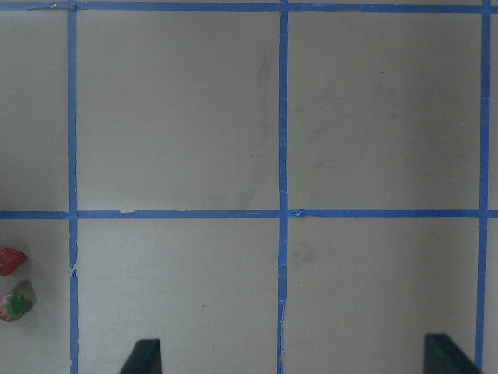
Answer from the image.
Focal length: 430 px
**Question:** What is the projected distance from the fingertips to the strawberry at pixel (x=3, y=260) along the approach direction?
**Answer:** 306 mm

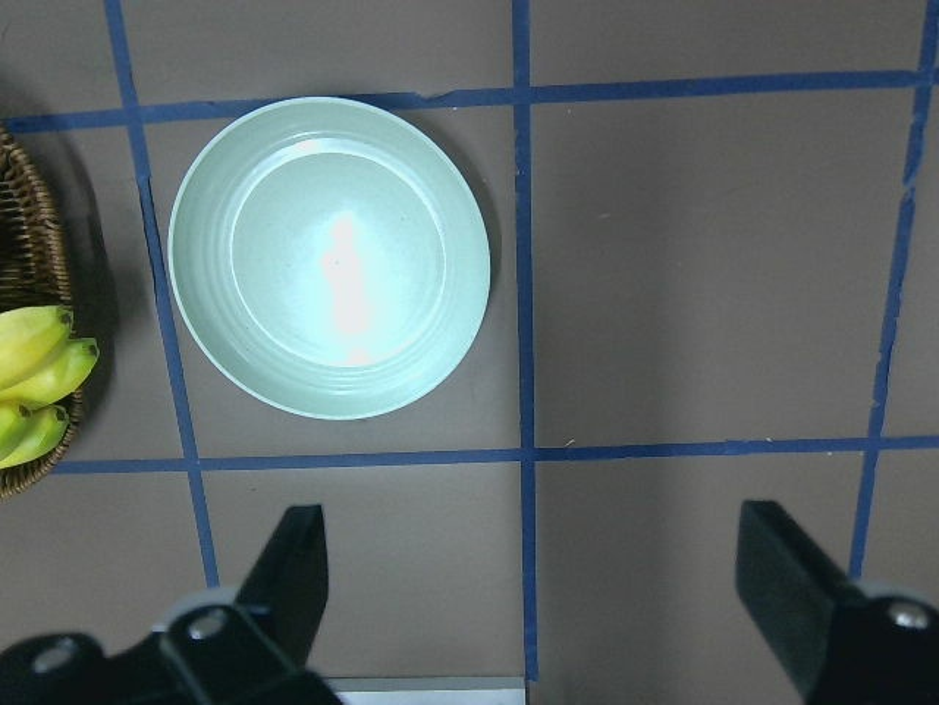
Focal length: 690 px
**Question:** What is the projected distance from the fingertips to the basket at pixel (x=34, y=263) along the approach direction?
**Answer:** 282 mm

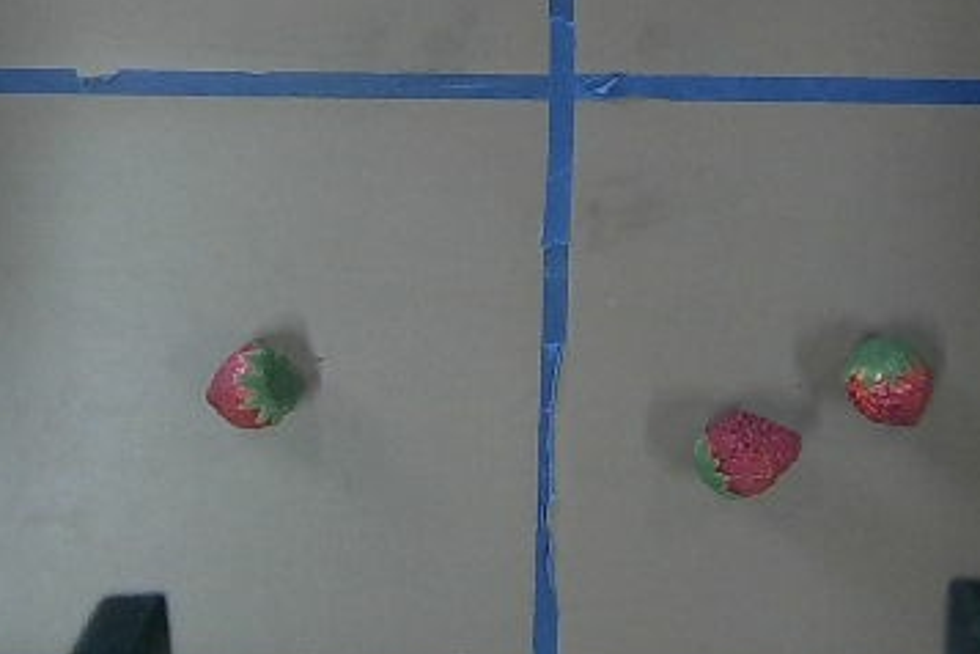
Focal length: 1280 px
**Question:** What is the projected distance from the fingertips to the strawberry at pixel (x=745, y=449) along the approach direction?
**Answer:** 310 mm

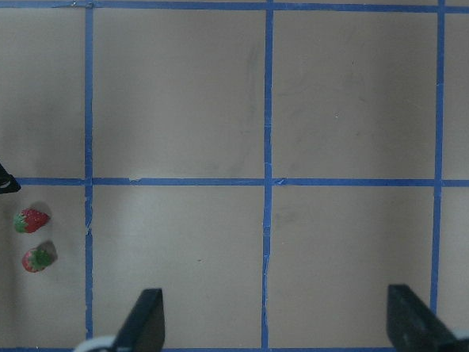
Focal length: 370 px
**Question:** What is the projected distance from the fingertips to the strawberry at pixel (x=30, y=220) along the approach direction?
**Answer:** 310 mm

